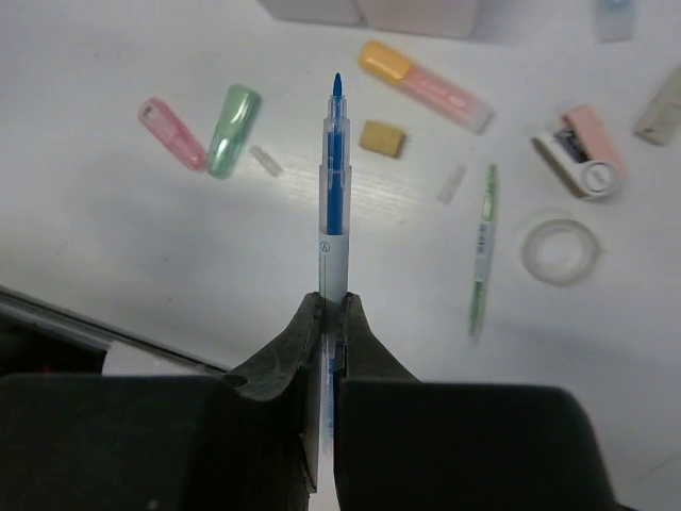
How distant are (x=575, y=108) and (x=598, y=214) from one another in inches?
3.26

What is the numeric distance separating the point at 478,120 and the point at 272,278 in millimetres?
219

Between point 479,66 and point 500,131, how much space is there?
0.181 feet

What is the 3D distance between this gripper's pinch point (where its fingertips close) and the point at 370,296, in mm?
210

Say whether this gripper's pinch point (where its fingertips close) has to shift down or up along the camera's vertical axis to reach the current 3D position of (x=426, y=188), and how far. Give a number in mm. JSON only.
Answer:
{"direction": "up", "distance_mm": 71}

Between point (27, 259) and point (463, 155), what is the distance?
0.463 metres

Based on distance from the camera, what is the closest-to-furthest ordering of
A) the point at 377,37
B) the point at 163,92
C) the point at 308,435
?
the point at 308,435
the point at 377,37
the point at 163,92

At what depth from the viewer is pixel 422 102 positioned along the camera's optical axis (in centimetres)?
34.0

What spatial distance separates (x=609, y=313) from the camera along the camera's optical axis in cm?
31.3

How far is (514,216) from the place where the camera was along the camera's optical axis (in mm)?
328

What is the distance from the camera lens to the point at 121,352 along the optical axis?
413mm

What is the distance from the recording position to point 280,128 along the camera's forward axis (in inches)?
14.69

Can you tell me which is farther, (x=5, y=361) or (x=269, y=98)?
(x=5, y=361)

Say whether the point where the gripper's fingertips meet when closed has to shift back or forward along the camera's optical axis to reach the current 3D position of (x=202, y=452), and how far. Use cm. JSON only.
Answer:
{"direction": "back", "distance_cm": 11.5}

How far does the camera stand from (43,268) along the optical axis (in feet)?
1.451

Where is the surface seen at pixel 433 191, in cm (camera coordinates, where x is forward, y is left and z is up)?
(34.2, -6.9, 5.0)

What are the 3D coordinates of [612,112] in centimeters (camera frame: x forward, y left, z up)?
(30.9, -19.6, 10.5)

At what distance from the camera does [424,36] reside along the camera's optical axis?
34.1cm

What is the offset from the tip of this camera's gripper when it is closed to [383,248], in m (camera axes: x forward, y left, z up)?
(0.204, -0.034, 0.022)

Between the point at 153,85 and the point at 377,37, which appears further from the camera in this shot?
the point at 153,85

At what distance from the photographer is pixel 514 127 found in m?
0.326

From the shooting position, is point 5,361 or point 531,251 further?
point 5,361

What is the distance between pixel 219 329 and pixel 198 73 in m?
0.242

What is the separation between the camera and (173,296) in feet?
1.326

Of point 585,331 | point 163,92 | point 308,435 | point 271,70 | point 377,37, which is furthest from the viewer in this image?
point 163,92

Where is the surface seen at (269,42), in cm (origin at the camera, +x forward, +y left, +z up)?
(37.3, 7.2, 18.9)
